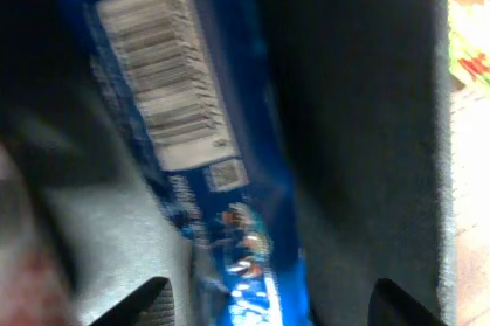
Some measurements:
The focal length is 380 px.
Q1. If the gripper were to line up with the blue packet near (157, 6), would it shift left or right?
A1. For the blue packet near (157, 6), it's left.

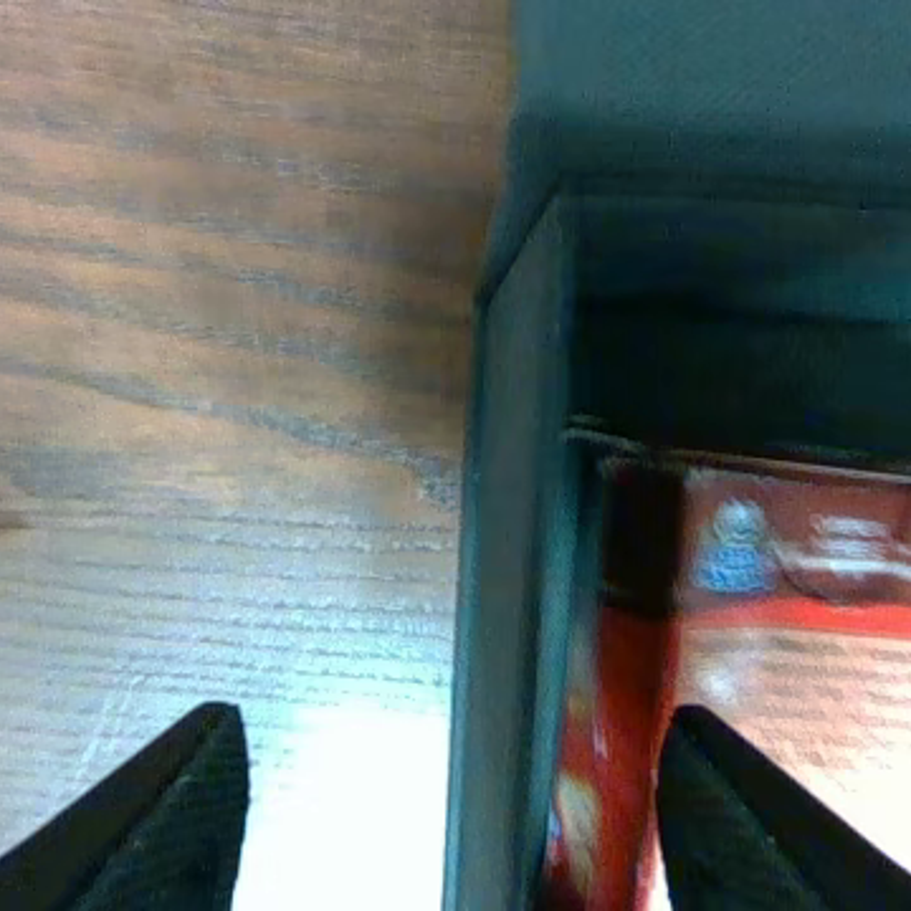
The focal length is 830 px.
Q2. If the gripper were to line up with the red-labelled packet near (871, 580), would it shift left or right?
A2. For the red-labelled packet near (871, 580), it's right.

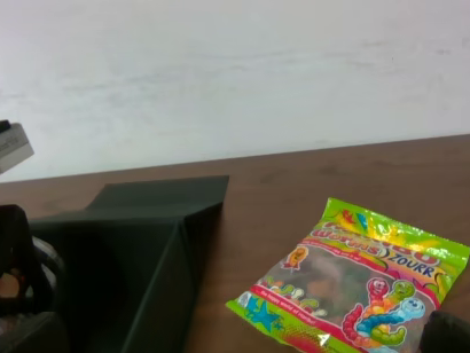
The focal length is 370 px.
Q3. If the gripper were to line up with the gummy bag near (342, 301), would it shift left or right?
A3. For the gummy bag near (342, 301), it's right.

